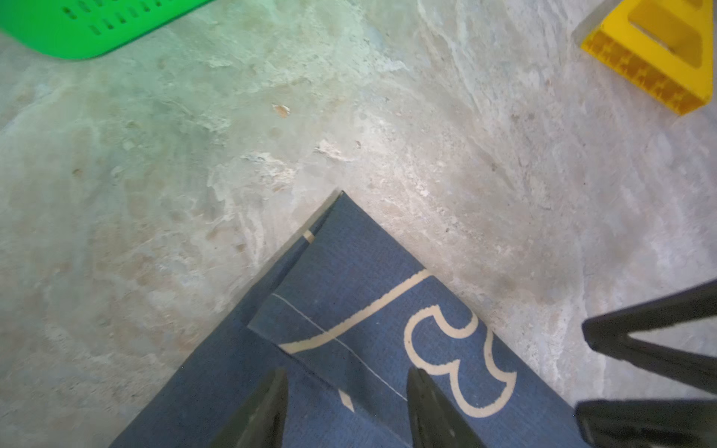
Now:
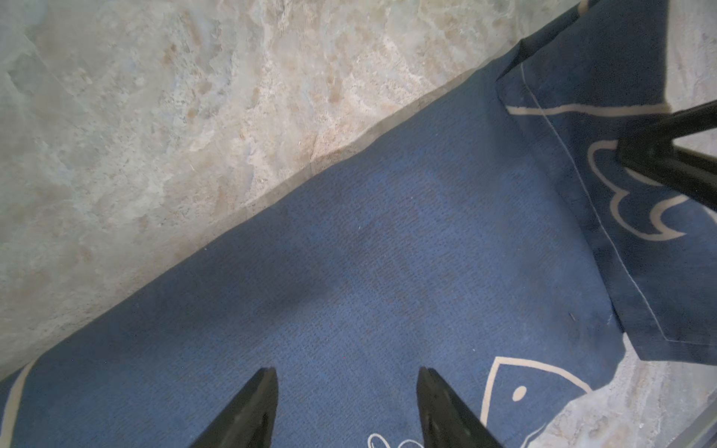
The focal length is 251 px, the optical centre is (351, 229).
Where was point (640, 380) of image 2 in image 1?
out of view
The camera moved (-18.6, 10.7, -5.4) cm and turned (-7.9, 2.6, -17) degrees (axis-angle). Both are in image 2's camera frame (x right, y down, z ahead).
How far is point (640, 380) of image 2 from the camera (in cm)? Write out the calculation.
Same point in image 1: out of view, so can't triangulate
Depth by eye ≈ 21.1 cm
